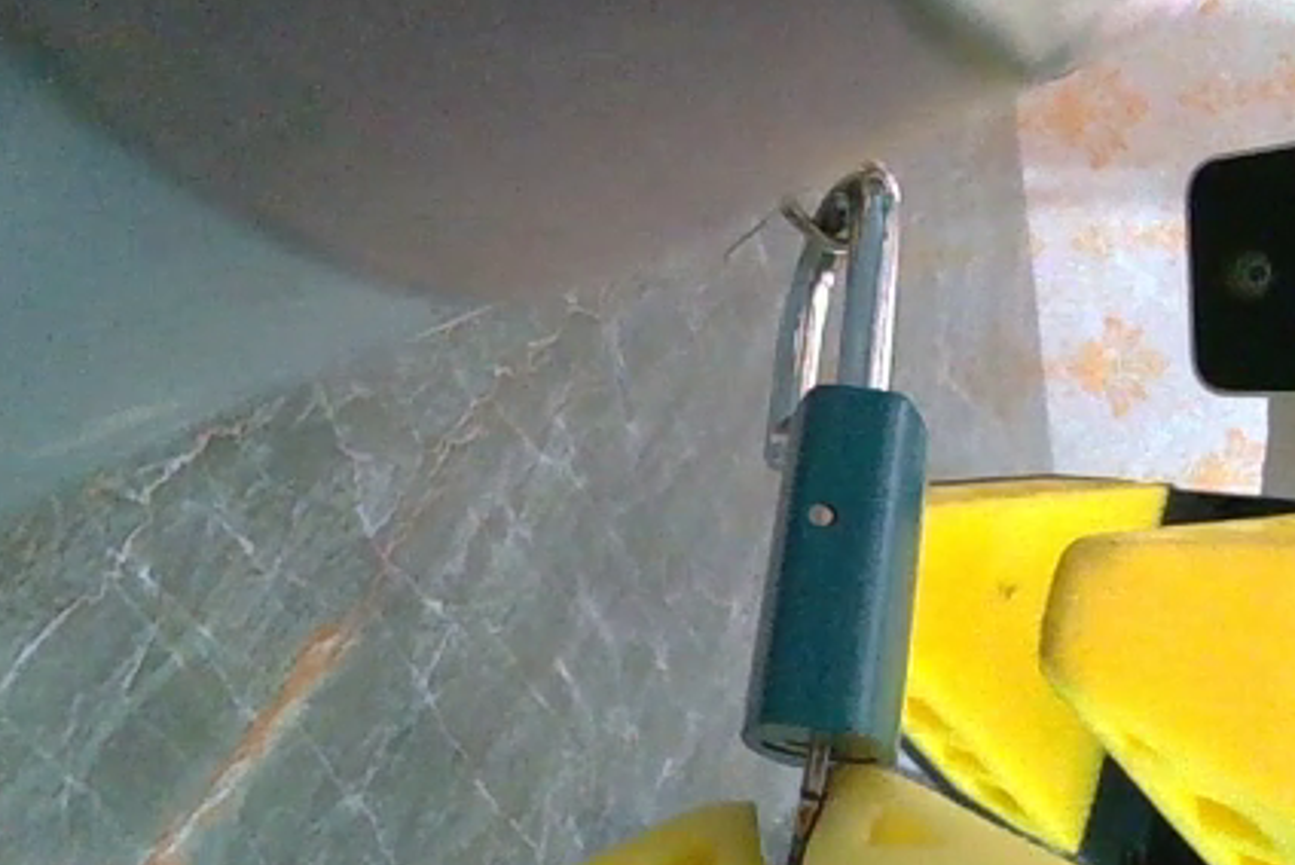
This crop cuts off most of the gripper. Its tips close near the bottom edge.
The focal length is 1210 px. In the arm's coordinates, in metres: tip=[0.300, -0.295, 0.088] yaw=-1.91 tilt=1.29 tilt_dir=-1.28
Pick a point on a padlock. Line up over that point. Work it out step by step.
Padlock: at (841, 576)
Spot straight below the gripper: (86, 785)
Offset right in the image ≈ -0.011 m (measured in the arm's xy plane; from this camera angle, the point appears right of the landing spot)
Offset up in the image ≈ 0.020 m
Image right, in the arm's axes = (cos(yaw), sin(yaw)) = (cos(-1.91), sin(-1.91)) = (-0.333, -0.943)
Image up, in the arm's axes = (-sin(yaw), cos(yaw)) = (0.943, -0.333)
Move = offset right × image right + offset up × image up = -0.011 × (-0.333, -0.943) + 0.020 × (0.943, -0.333) = (0.023, 0.004) m
Target = tip + move = (0.300, -0.295) + (0.023, 0.004) = (0.323, -0.291) m
Distance to move = √(0.023² + 0.004²) = 0.023 m
Lined up before moving (within 0.02 m)? 0.023 ≥ 0.02, so no
